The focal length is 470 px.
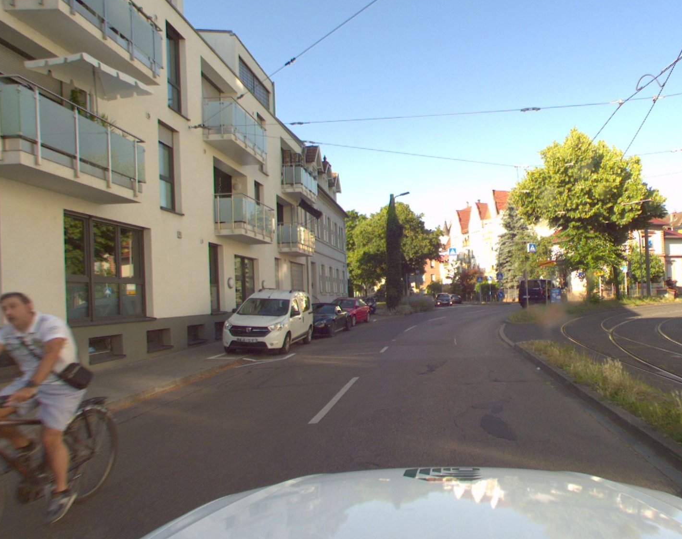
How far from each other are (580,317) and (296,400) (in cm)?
1834

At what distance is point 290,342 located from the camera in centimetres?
1372

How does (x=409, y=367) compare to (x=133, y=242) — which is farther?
(x=133, y=242)

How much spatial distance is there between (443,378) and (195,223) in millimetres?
10610

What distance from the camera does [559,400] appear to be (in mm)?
5992

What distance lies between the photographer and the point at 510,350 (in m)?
11.4

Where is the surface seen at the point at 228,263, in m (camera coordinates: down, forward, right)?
(-0.20, 18.22, -3.89)

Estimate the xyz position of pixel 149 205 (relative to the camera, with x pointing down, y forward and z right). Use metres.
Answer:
(-1.63, 13.80, -4.89)

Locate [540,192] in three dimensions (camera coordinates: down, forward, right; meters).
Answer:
(-5.12, 29.34, 13.31)

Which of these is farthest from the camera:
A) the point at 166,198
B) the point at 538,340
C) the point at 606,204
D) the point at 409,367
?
the point at 606,204

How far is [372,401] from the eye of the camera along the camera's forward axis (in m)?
7.11

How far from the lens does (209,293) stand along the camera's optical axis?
16601 mm

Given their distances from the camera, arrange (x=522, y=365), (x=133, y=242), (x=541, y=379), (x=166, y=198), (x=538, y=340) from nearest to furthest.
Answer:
1. (x=541, y=379)
2. (x=522, y=365)
3. (x=538, y=340)
4. (x=133, y=242)
5. (x=166, y=198)

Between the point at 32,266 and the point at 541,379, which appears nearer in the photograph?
the point at 541,379

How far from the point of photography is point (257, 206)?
21992 millimetres

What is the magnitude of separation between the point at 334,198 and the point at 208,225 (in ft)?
76.4

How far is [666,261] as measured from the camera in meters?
51.4

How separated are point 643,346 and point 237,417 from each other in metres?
9.24

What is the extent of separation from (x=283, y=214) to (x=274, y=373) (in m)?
16.7

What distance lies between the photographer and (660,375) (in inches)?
272

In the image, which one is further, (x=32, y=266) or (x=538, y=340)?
(x=538, y=340)

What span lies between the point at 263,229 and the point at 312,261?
1099 centimetres

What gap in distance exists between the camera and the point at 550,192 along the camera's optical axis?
27728 millimetres
